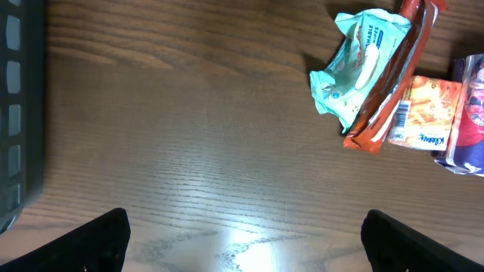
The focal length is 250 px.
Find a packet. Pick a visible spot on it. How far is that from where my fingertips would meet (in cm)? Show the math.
Where the fingertips would meet: pixel (241, 223), depth ≈ 9.5 cm
Packet: pixel (426, 109), depth ≈ 25.0 cm
Ahead = object depth - fingertip depth = 25.0 - 9.5 = 15.5 cm
Right of the fingertips ≈ 18.8 cm
Down from the fingertips ≈ -6.1 cm
Total distance = √(ahead² + right² + down²) = √(15.5² + 18.8² + (-6.1)²) = 25.1 cm
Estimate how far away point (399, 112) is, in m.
0.257
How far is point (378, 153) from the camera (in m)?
0.286
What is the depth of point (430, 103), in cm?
24.9
